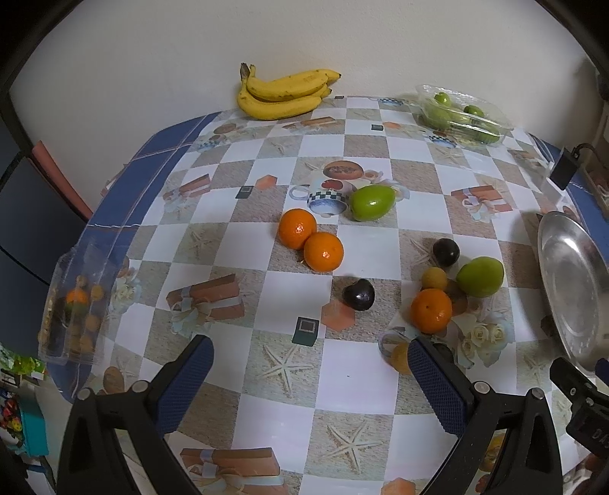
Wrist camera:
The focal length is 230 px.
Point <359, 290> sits 7.3 inches from the camera.
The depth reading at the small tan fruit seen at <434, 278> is 7.2 inches.
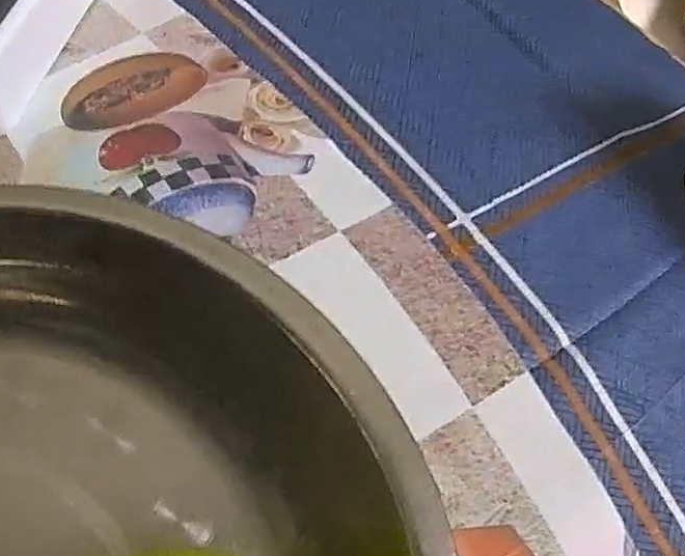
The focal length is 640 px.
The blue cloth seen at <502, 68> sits 9.4 inches from the camera.
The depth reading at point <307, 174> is 7.6 inches.
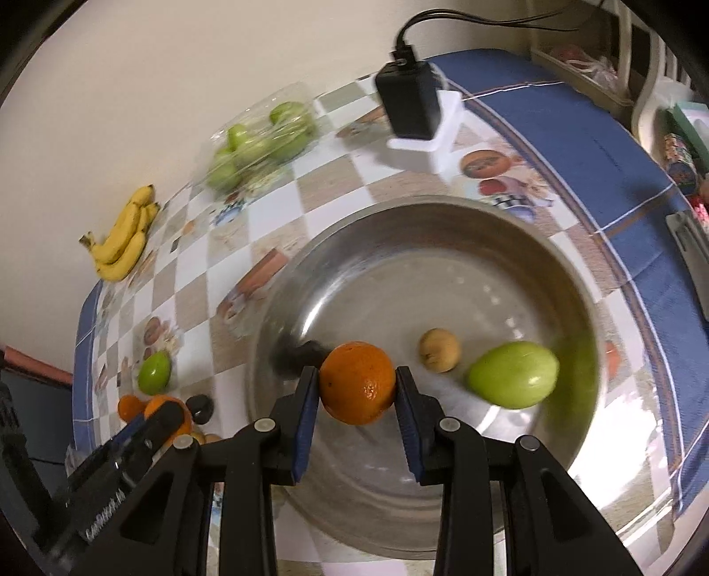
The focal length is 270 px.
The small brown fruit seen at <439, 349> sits 5.7 inches from the camera.
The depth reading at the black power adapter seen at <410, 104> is 6.4 inches.
